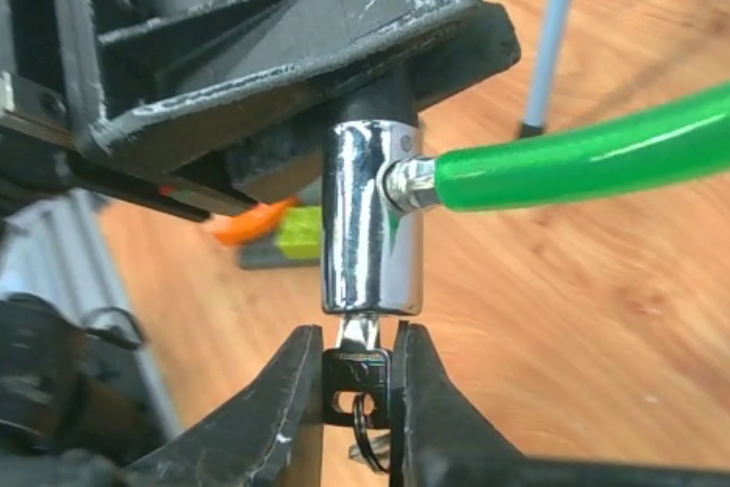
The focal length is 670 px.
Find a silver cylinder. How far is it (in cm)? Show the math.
Pixel: (372, 234)
Edge pixels: (370, 121), (372, 313)
Size in the image = √((372 - 370)² + (313 - 121)²) = 192 px
True size ≈ 3.9 cm
Depth = focal length · true size / size in the image = 670 · 3.9 / 192 = 13.6 cm
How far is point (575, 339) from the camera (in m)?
0.376
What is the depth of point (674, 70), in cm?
45.0
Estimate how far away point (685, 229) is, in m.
0.385
